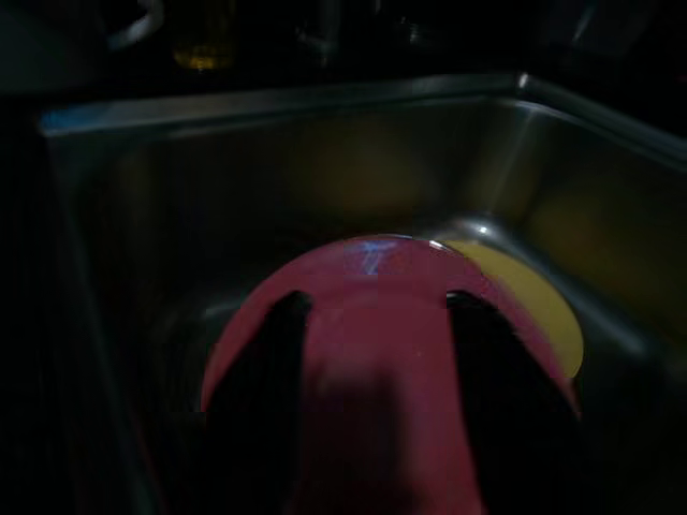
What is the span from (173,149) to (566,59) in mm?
512

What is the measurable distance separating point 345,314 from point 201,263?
213mm

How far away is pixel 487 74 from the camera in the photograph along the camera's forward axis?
496 millimetres

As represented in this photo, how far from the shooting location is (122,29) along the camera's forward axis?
31.0cm

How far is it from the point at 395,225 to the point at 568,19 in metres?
0.361

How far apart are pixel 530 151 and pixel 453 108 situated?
110 mm

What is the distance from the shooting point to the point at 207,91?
349 millimetres

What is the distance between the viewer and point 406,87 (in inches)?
17.28

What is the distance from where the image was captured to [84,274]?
195 mm

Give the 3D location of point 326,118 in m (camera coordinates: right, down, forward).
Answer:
(-0.017, -0.118, 0.391)

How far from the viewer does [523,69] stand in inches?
20.80

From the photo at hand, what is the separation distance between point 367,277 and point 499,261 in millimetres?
338

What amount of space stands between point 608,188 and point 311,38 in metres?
0.339

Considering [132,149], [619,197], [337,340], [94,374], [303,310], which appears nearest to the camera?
[303,310]

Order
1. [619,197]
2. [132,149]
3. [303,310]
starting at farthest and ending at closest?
1. [619,197]
2. [132,149]
3. [303,310]

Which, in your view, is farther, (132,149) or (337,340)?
(132,149)

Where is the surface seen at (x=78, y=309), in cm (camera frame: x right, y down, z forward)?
(-10.5, 2.3, 17.3)

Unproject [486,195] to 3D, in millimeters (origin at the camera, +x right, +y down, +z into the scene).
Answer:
(173, -68, 539)

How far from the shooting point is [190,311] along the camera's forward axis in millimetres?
397

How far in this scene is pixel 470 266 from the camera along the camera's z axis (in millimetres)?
241

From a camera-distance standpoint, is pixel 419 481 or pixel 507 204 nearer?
pixel 419 481

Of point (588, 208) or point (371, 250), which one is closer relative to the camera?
point (371, 250)

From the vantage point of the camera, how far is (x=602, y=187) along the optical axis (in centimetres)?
46.1
